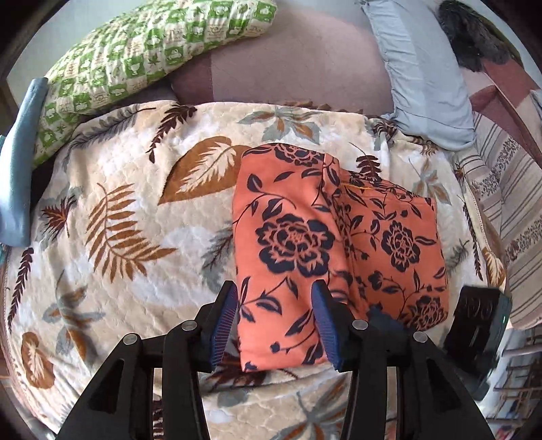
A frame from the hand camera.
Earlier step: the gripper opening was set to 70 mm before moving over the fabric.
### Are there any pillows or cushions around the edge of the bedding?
Yes, there are several along the edge.

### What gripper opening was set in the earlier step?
70 mm

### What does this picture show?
A black gripper reaches over an orange-red fabric piece with dark flowers, which lies on a cream leaf-patterned cover surrounded by cushions.

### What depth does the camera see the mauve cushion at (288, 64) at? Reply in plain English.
The mauve cushion at (288, 64) is at a depth of 36.4 cm.

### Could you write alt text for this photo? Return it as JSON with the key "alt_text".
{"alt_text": "Black gripper fingers over an orange-red floral fabric item lying on a leaf-print cover, with cushions around it"}

